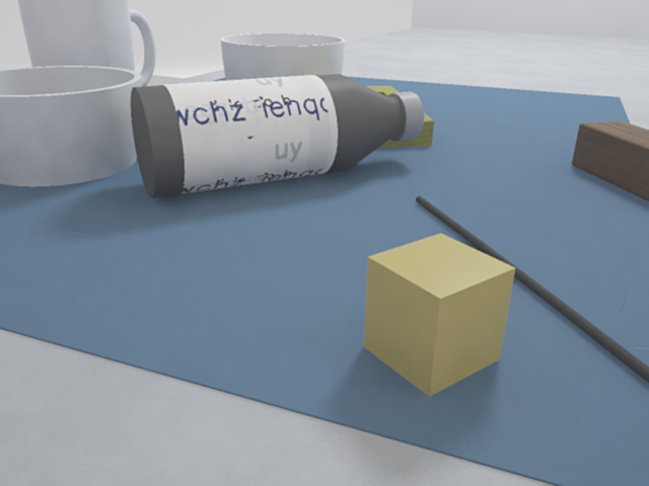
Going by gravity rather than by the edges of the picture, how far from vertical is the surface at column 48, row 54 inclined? 2°.
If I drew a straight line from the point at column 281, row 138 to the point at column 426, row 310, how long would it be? 17.3 centimeters.
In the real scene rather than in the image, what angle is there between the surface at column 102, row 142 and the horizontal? 79°.
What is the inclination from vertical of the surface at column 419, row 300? 0°.
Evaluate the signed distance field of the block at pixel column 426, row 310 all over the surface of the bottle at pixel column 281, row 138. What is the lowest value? 14.0 centimeters.
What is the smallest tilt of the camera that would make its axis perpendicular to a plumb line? 25°.
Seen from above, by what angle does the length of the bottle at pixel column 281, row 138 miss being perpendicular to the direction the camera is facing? 26°.
